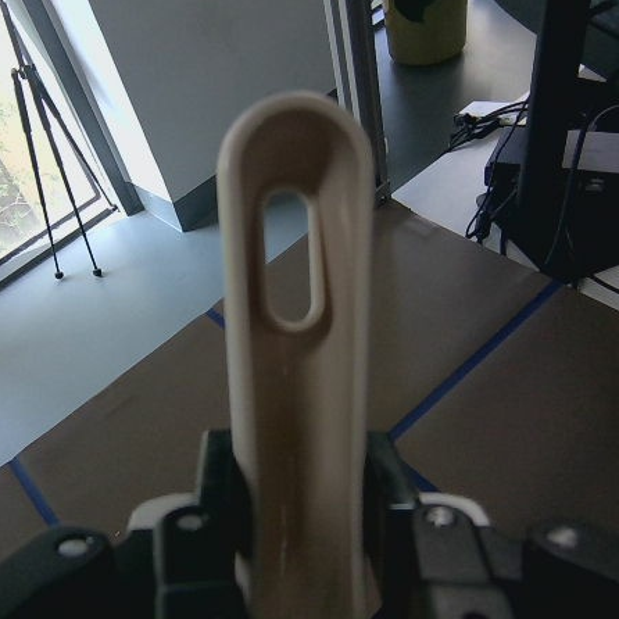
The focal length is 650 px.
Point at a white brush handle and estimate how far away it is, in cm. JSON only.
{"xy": [299, 371], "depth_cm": 15.3}
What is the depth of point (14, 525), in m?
0.55
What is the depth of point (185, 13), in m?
1.70
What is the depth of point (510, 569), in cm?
9.2
